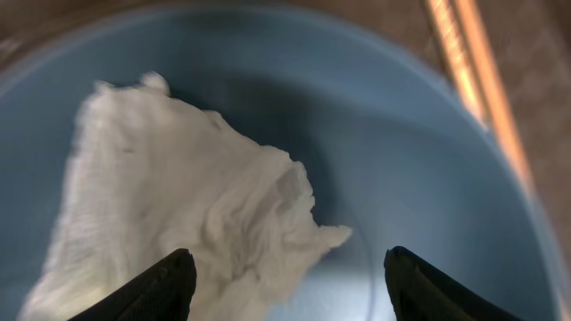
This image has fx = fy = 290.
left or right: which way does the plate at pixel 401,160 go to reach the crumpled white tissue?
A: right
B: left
B
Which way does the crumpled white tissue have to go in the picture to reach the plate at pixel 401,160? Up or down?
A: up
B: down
A
